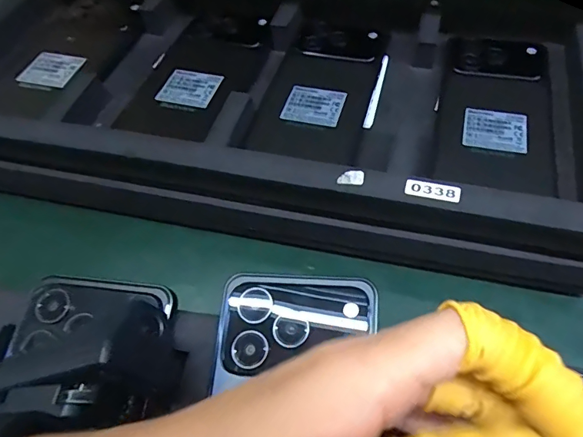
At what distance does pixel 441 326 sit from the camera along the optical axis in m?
0.11

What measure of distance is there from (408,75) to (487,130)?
86 millimetres

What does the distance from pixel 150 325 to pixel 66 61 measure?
28.2cm

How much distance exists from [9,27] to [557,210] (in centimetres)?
44.2

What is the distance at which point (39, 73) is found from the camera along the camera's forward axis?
364 millimetres

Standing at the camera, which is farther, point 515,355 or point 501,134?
point 501,134

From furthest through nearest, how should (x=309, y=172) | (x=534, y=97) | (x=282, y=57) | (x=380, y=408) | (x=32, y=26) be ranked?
(x=32, y=26), (x=282, y=57), (x=534, y=97), (x=309, y=172), (x=380, y=408)

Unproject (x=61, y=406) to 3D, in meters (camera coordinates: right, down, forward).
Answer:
(-0.075, 0.063, 0.156)

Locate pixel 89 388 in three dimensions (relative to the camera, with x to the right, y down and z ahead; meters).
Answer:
(-0.069, 0.059, 0.161)

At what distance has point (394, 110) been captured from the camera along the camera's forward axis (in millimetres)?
311

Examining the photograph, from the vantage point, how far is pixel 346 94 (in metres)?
0.32

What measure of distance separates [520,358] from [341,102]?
9.26 inches

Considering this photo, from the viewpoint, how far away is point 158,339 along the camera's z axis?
0.18 meters

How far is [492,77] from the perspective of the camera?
0.31 meters

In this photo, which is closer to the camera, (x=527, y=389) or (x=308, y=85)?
(x=527, y=389)

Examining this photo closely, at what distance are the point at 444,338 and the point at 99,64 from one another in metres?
0.37

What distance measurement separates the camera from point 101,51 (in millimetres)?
381

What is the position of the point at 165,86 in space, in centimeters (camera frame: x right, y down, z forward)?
(-9.0, -9.8, 34.1)

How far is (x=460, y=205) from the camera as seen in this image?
236 mm

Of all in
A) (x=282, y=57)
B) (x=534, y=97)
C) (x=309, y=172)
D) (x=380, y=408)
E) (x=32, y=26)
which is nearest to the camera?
(x=380, y=408)

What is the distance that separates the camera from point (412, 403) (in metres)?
0.11

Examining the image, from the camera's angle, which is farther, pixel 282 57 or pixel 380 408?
pixel 282 57

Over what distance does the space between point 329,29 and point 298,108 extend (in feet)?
0.32
